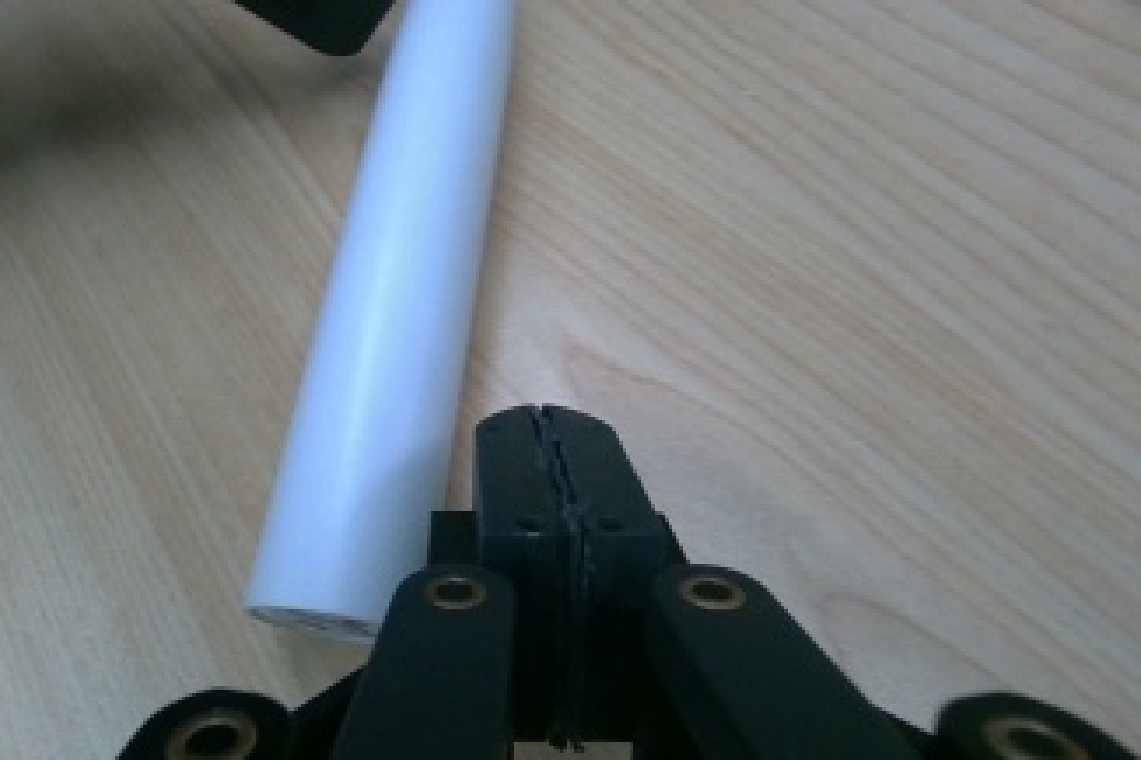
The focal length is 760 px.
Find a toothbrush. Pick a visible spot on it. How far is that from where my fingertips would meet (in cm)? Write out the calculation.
Where the fingertips would meet: at (534, 478), depth ≈ 11.2 cm
Toothbrush: at (411, 299), depth ≈ 12.0 cm
Forward = object depth − fingertip depth = 12.0 − 11.2 = 0.8 cm
Right of the fingertips ≈ -1.9 cm
Down from the fingertips ≈ -2.8 cm
Total distance = √(forward² + right² + down²) = √(0.8² + (-1.9)² + (-2.8)²) = 3.5 cm
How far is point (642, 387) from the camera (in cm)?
13.0
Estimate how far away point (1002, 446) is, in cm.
11.5
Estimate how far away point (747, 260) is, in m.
0.137
